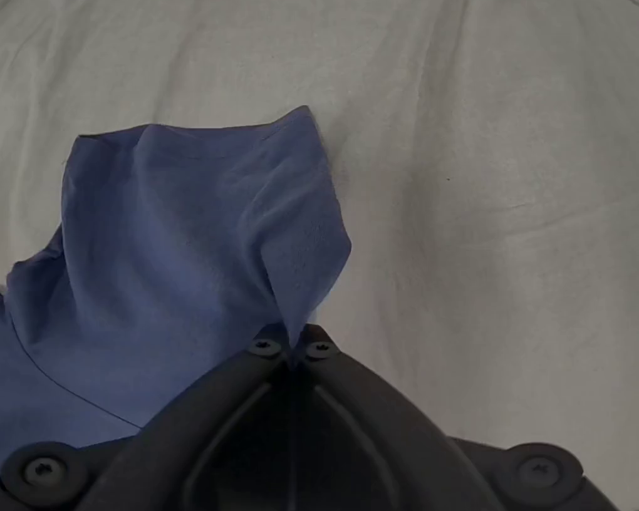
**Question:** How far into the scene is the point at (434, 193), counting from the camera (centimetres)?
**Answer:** 19.1 cm

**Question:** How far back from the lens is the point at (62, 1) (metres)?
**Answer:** 0.275 m

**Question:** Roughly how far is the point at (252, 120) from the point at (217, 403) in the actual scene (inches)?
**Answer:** 7.2 in

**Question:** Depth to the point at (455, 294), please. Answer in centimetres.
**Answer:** 17.6 cm

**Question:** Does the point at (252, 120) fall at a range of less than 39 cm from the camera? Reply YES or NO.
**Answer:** YES

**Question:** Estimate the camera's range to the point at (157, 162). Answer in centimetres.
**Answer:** 18.0 cm

